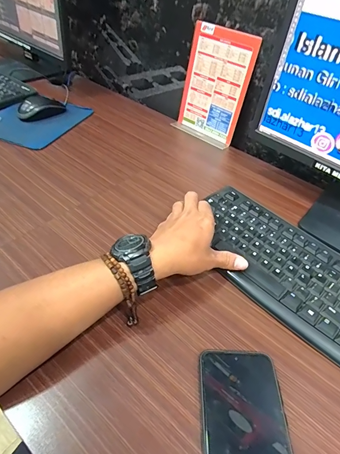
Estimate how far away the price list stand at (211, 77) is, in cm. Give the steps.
Edges: (229, 28), (199, 139)
Physical size ≈ 24.4 cm
Size in the image = sqrt((229 - 199)^2 + (139 - 28)^2) = 115 px
Focal length ≈ 310 px
Depth = focal length * physical size / size in the image = 310 * 24.4 / 115 = 65.8 cm
